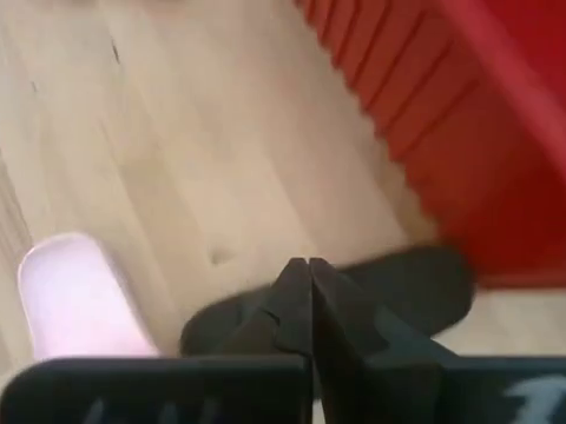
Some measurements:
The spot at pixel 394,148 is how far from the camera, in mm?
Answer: 408 mm
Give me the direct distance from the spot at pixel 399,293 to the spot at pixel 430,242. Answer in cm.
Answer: 8.5 cm
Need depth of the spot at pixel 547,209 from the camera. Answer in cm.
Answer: 25.4 cm
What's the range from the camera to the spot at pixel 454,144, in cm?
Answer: 31.6 cm
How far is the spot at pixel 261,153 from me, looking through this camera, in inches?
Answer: 15.8 in
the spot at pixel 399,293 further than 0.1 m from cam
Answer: yes
